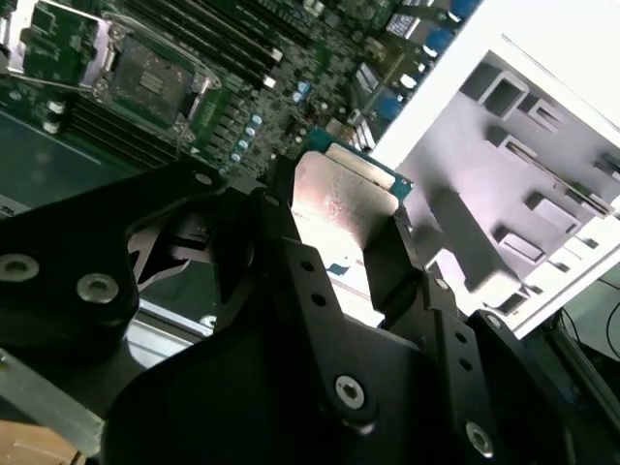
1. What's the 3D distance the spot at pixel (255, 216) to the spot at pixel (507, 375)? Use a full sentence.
The estimated distance from the spot at pixel (507, 375) to the spot at pixel (255, 216) is 7.8 centimeters.
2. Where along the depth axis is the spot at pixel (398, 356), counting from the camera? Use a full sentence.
As far as I can tell, the spot at pixel (398, 356) is 8.7 centimeters from the camera.
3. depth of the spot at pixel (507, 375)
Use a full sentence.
The spot at pixel (507, 375) lies at roughly 9.8 centimeters from the camera.
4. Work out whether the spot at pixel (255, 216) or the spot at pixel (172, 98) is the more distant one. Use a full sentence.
Between the spot at pixel (255, 216) and the spot at pixel (172, 98), the more distant from the lens is the spot at pixel (172, 98).
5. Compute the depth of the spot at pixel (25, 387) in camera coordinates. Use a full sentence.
The distance between the lens and the spot at pixel (25, 387) is 6.0 centimeters.
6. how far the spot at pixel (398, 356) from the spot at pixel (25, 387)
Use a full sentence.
The spot at pixel (398, 356) and the spot at pixel (25, 387) are 7.1 centimeters apart.
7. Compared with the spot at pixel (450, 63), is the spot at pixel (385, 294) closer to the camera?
Yes.
